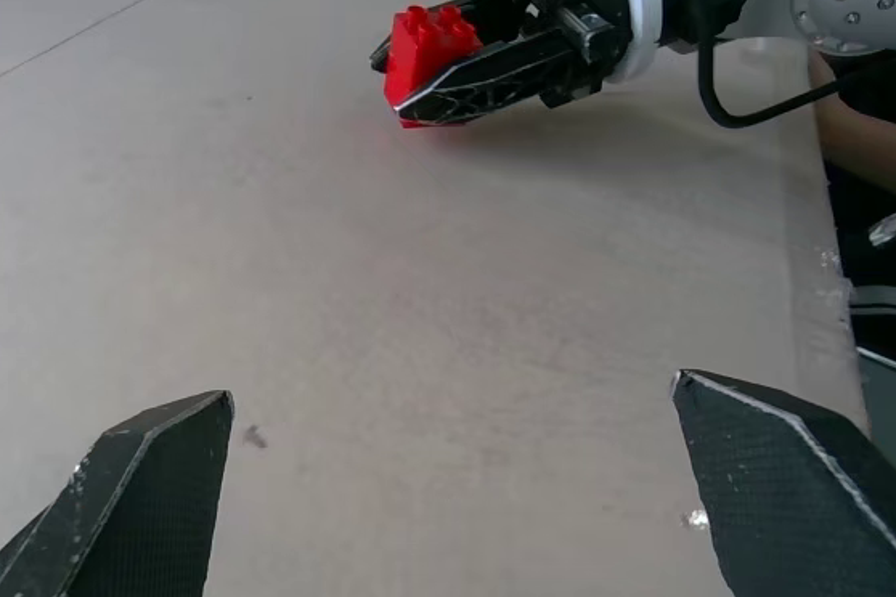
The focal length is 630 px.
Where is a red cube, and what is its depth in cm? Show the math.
Pixel: (429, 58)
Edges: (385, 69), (459, 16)
Apparent span = √((459 - 385)² + (69 - 16)²) = 91 px
Real span ≈ 3.9 cm
Depth = focal length × real span / apparent span = 630 × 3.9 / 91 = 27.0 cm
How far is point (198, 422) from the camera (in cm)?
8.8
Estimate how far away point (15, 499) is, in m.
0.160
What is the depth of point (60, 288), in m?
0.214
